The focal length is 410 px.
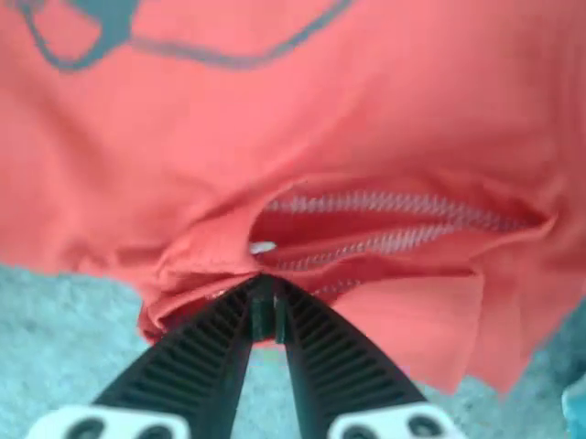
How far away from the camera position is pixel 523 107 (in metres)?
0.117

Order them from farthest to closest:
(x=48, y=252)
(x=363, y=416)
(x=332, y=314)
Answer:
(x=48, y=252) → (x=332, y=314) → (x=363, y=416)

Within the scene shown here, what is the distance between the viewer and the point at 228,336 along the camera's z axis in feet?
0.340

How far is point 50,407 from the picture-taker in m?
0.191

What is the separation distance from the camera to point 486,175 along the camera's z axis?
125 mm

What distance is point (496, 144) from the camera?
121 mm

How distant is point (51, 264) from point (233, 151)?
0.071m

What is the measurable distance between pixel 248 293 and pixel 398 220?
51mm

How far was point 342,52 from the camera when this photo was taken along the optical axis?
110 millimetres

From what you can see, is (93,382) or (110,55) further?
(93,382)

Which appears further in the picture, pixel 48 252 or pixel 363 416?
pixel 48 252

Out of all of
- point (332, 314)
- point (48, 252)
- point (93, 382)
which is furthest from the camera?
point (93, 382)

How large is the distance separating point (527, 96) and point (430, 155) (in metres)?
0.030

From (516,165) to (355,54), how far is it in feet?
0.193

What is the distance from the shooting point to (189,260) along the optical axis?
5.13 inches

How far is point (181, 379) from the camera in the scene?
0.086m

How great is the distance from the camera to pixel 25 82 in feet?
0.385

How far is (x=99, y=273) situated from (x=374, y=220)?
93 millimetres

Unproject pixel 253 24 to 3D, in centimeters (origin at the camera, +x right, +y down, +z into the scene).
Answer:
(-1.3, -5.3, 11.1)

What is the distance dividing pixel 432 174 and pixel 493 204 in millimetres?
21

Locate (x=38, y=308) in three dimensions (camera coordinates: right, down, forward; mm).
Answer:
(-104, 35, 164)

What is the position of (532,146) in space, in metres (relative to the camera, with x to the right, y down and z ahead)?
(0.067, -0.021, 0.121)

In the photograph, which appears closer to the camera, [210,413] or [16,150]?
[210,413]
